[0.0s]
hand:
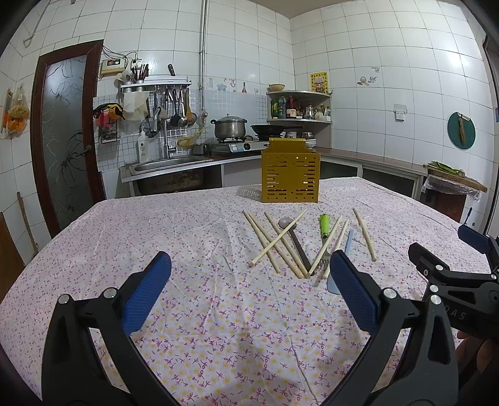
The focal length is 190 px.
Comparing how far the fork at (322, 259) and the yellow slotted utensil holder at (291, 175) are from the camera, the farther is the yellow slotted utensil holder.
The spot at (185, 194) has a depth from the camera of 592 millimetres.
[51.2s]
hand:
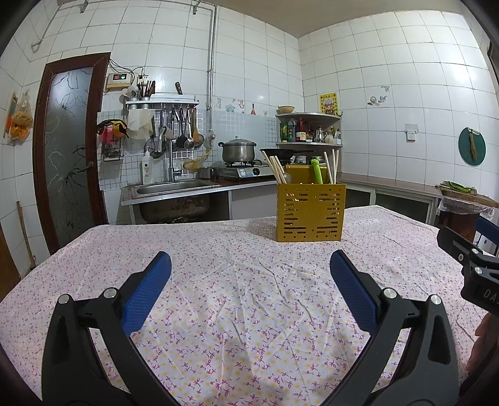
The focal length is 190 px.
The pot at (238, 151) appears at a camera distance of 1358 millimetres.
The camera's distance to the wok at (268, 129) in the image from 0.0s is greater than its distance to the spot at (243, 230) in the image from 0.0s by 1267 millimetres.
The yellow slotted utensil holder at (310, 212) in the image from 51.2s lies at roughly 399 millimetres from the camera.
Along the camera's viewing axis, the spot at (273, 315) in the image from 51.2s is 206 millimetres out.
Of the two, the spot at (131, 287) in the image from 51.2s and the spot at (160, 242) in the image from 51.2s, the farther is the spot at (160, 242) in the image from 51.2s.
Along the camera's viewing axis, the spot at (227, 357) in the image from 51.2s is 144 millimetres out.
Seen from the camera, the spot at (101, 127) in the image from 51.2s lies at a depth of 964 millimetres.
